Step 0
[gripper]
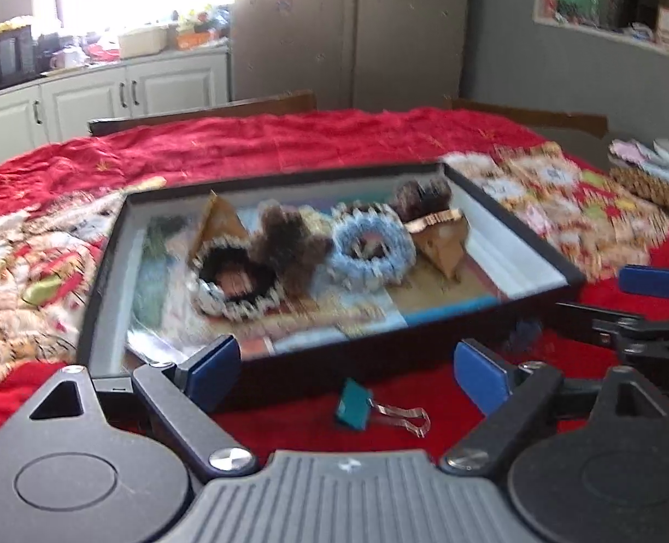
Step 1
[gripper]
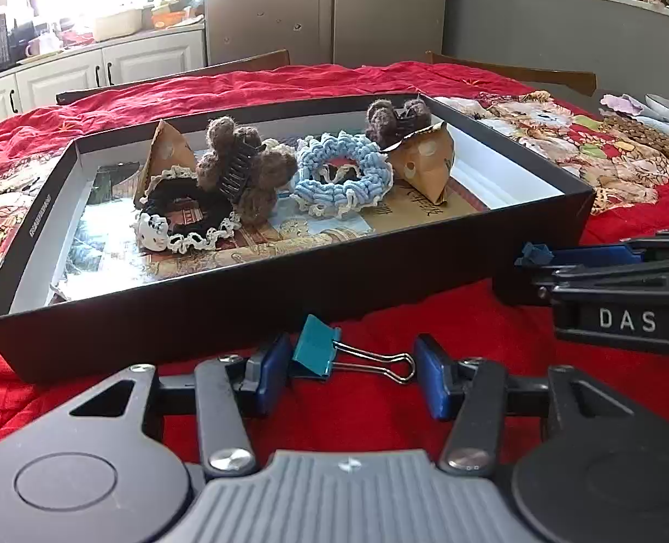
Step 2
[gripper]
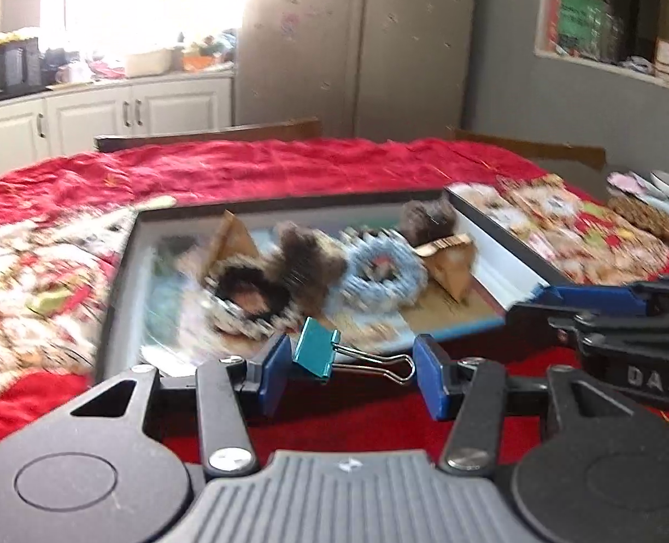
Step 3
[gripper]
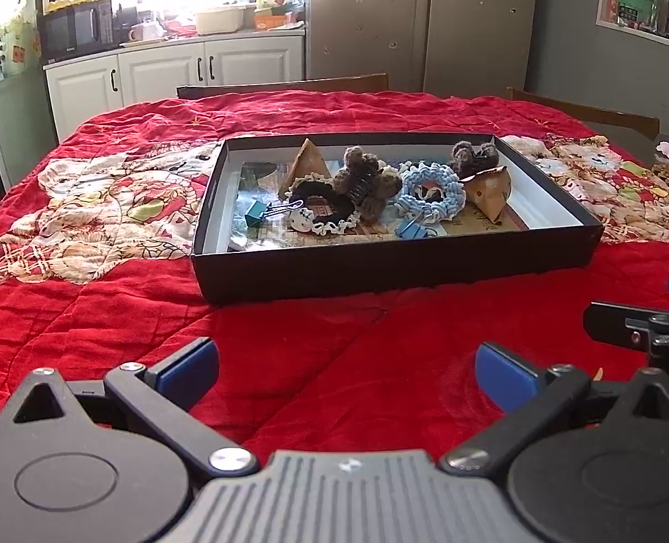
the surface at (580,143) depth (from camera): 549 millimetres
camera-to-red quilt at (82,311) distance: 255 millimetres
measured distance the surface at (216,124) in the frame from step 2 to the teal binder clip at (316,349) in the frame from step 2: 1722 millimetres
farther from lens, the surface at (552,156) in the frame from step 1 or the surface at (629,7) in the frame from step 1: the surface at (629,7) in the frame from step 1
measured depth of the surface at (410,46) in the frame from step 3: 1341 millimetres
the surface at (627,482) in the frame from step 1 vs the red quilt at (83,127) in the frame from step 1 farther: the red quilt at (83,127) in the frame from step 1
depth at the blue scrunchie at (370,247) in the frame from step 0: 303 millimetres
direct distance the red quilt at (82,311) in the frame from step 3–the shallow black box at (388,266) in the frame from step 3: 222 millimetres
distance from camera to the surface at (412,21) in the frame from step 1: 1311 millimetres
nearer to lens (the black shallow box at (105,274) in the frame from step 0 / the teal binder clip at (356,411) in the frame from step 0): the teal binder clip
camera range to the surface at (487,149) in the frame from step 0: 538 millimetres
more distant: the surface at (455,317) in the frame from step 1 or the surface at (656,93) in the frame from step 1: the surface at (656,93) in the frame from step 1
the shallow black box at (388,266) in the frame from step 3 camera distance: 266 millimetres
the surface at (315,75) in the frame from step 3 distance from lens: 1391 millimetres
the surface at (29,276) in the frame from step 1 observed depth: 169 millimetres
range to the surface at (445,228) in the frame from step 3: 337 millimetres
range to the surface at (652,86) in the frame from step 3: 844 millimetres
